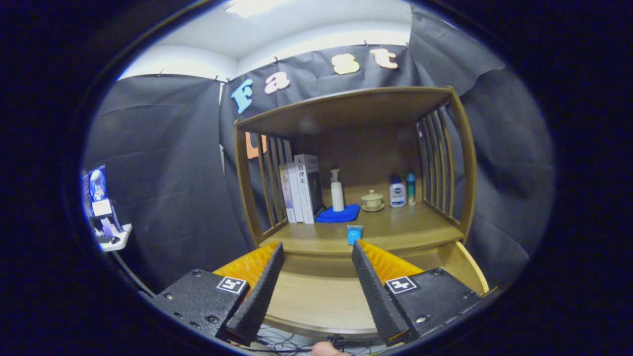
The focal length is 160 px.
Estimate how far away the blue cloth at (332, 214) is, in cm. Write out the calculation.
Physical span ~ 15.0 cm
Edge pixels: (317, 216), (359, 211)
Span in the image = sqrt((359 - 317)**2 + (216 - 211)**2) = 42 px
Depth = focal length * physical span / span in the image = 160 * 15.0 / 42 = 57.1 cm
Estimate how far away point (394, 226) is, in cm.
40.6
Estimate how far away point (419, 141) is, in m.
0.514
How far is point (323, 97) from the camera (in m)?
0.300
